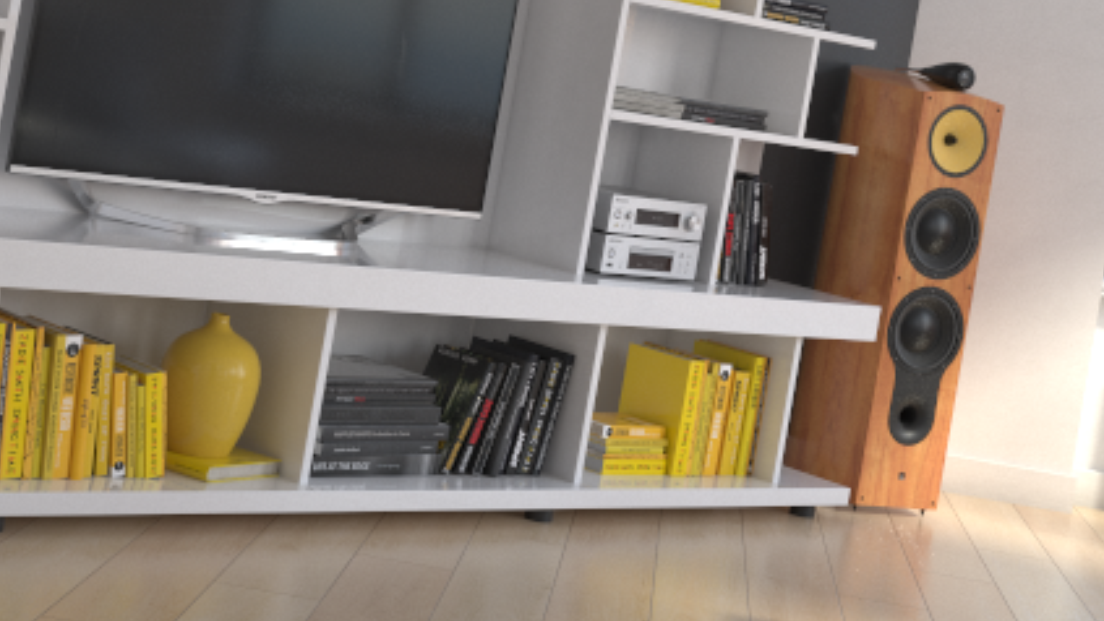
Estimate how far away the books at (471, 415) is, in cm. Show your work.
Opposite edges: (491, 342), (455, 474)
Real span: about 28.0 cm
Span in the image = sqrt((491 - 455)^2 + (474 - 342)^2) = 137 px
Focal length: about 2310 px
Distance = focal length * real span / span in the image = 2310 * 28.0 / 137 = 472.1 cm
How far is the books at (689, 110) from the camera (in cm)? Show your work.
Opposite edges: (613, 97), (767, 123)
Real span: about 35.3 cm
Span in the image = sqrt((767 - 613)^2 + (123 - 97)^2) = 156 px
Distance = focal length * real span / span in the image = 2310 * 35.3 / 156 = 522.7 cm
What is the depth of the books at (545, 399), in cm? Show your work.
Opposite edges: (532, 341), (534, 475)
Real span: about 28.3 cm
Span in the image = sqrt((534 - 532)^2 + (475 - 341)^2) = 134 px
Distance = focal length * real span / span in the image = 2310 * 28.3 / 134 = 487.9 cm
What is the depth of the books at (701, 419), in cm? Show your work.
Opposite edges: (710, 362), (696, 476)
Real span: about 25.7 cm
Span in the image = sqrt((710 - 696)^2 + (476 - 362)^2) = 115 px
Distance = focal length * real span / span in the image = 2310 * 25.7 / 115 = 516.2 cm
